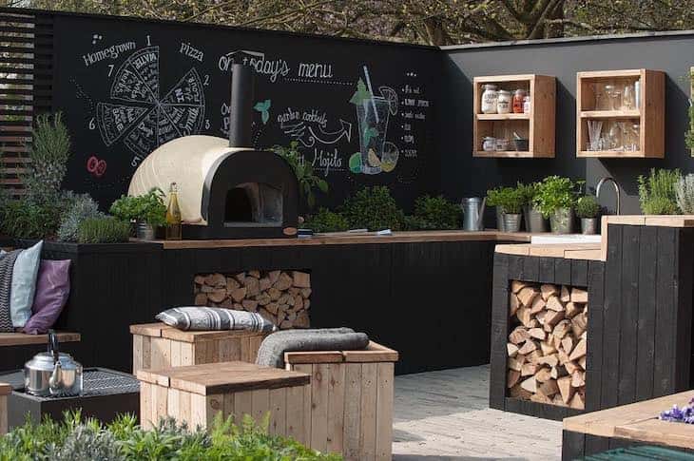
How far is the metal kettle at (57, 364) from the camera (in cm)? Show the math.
Opposite edges: (53, 331), (53, 397)
Actual size: about 28.4 cm
Size in the image = 397 - 331 = 66 px
Focal length: about 1790 px
Distance from the camera = focal length * actual size / size in the image = 1790 * 28.4 / 66 = 770.2 cm
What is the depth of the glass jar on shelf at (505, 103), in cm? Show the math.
Opposite edges: (503, 89), (503, 114)
Actual size: about 17.4 cm
Size in the image = 114 - 89 = 25 px
Distance from the camera = focal length * actual size / size in the image = 1790 * 17.4 / 25 = 1245.8 cm
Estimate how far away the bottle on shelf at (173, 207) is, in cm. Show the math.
Opposite edges: (174, 182), (174, 240)
Actual size: about 34.3 cm
Size in the image = 240 - 182 = 58 px
Distance from the camera = focal length * actual size / size in the image = 1790 * 34.3 / 58 = 1058.6 cm
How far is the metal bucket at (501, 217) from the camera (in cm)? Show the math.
Opposite edges: (499, 206), (501, 231)
Actual size: about 18.1 cm
Size in the image = sqrt((501 - 499)^2 + (231 - 206)^2) = 25 px
Distance from the camera = focal length * actual size / size in the image = 1790 * 18.1 / 25 = 1296.0 cm
